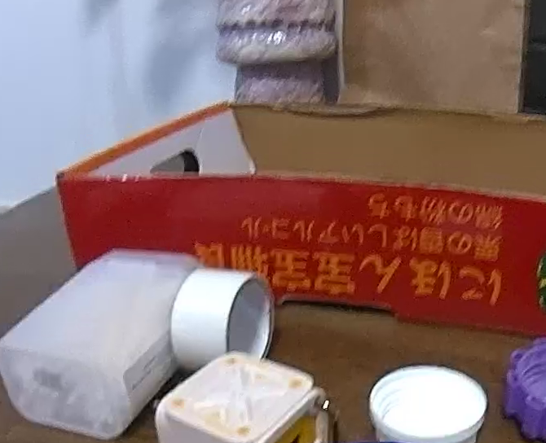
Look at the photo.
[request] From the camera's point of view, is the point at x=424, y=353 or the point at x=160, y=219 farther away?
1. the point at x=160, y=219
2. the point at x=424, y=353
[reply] 1.
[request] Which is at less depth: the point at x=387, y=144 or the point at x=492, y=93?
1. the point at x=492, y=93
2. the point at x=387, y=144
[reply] 2.
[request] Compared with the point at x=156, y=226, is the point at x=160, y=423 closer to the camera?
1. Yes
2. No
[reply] 1.
